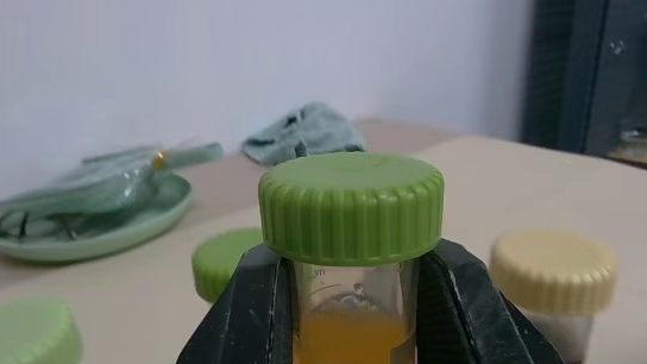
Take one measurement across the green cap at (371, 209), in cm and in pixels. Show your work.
Physical size ≈ 3.1 cm
Endpoints: (261, 209), (441, 209)
Size in the image = 441 − 261 = 180 px
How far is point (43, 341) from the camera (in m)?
0.119
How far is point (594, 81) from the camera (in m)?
1.035
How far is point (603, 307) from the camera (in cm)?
12.8
